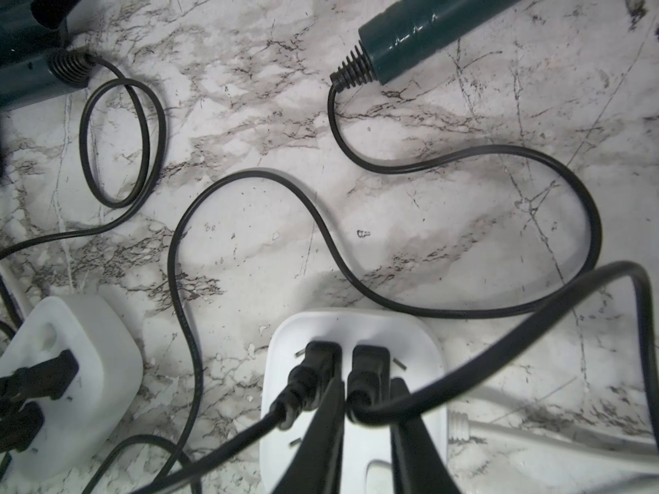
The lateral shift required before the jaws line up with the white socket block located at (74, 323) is twenty-one centimetres to the left.
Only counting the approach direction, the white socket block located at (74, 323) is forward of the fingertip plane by eight centimetres.
